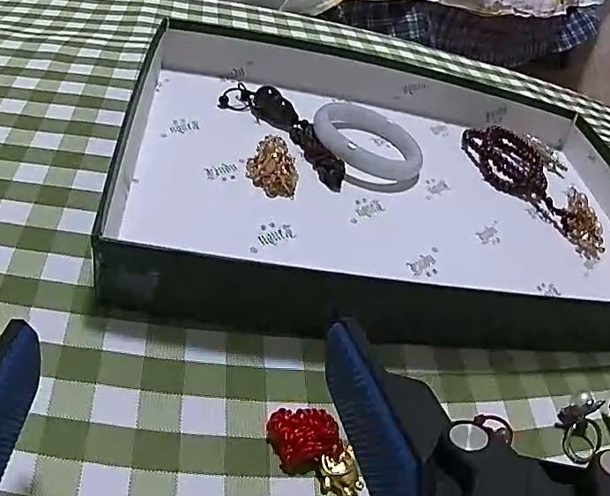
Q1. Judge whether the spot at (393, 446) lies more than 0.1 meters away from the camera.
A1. nope

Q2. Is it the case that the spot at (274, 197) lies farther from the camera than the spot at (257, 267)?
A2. yep

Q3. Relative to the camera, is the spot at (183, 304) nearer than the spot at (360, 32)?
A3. yep

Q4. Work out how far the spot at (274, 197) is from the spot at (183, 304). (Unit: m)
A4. About 0.090 meters apart.

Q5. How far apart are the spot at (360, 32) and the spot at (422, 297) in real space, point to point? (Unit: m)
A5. Straight line: 0.420 meters.

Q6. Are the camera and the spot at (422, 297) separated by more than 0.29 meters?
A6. nope

